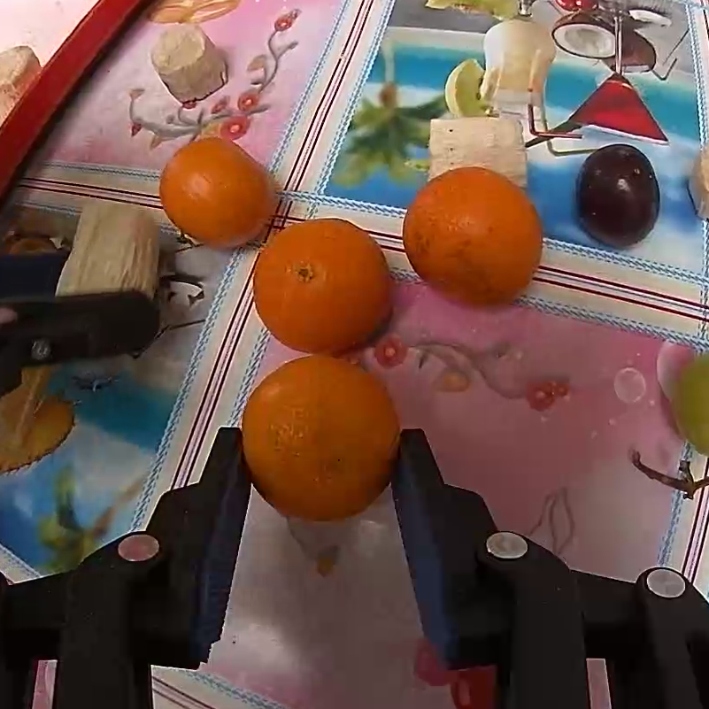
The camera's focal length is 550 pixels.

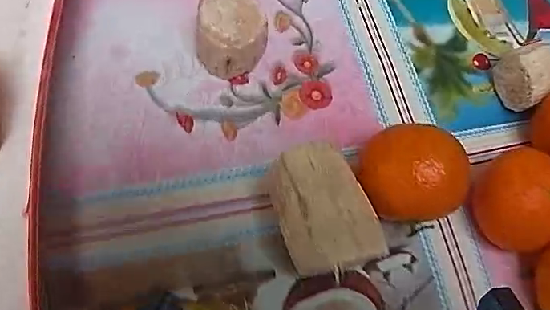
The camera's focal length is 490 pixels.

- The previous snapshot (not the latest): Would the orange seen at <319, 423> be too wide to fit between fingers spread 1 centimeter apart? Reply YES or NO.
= YES
